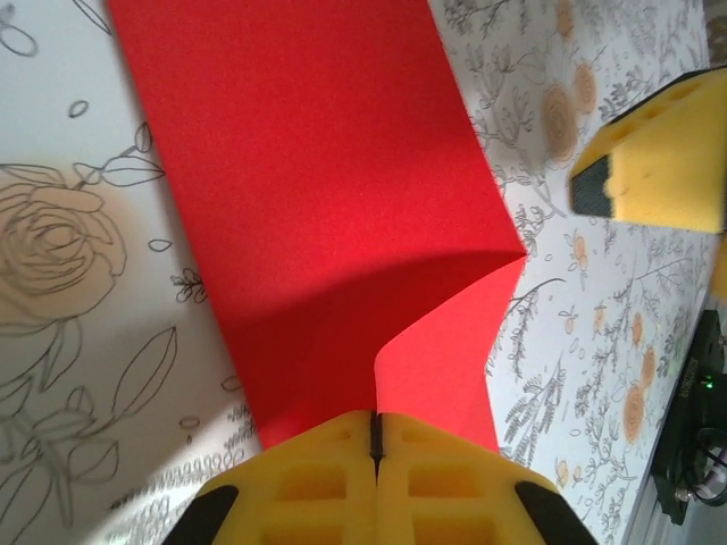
Q: Give an estimate of the distance between the spot at 650,382 and the spot at 337,368.
(a) 0.165 metres
(b) 0.299 metres
A: b
Q: Give an estimate of the distance between the spot at 336,276 and the spot at 659,294.
(a) 0.561 metres
(b) 0.313 metres
A: b
Q: Give an estimate of the distance between the spot at 5,270 and the spot at 120,126.
(a) 0.068 metres
(b) 0.035 metres
A: b
Q: For the spot at 120,126 and the spot at 337,368, whose distance to the camera is larger?
(a) the spot at 337,368
(b) the spot at 120,126
A: a
Q: What's the depth of the spot at 208,24 in this frame?
(a) 0.420 metres
(b) 0.205 metres
(c) 0.100 metres
A: c
Q: Estimate depth: the spot at 336,276.
(a) 0.120 metres
(b) 0.082 metres
(c) 0.056 metres
(d) 0.038 metres
A: a
Q: For this image, determine the depth of the spot at 5,270.
(a) 0.049 metres
(b) 0.078 metres
(c) 0.125 metres
A: b
